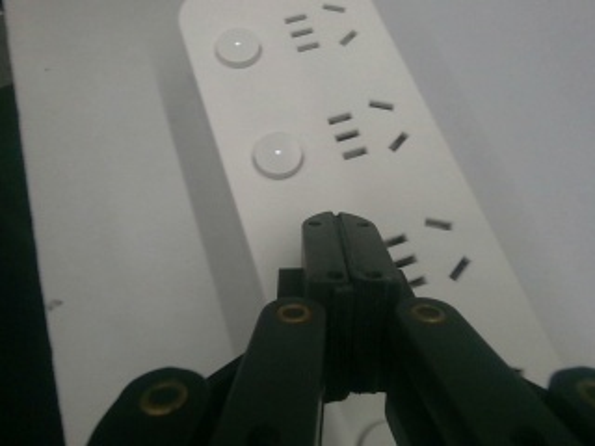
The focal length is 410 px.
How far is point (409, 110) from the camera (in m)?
0.129
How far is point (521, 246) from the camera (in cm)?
14.9
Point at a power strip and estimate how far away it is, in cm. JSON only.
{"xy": [343, 119], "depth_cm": 12.7}
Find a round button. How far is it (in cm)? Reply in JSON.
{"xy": [279, 155], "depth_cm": 12.1}
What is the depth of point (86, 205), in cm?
15.0
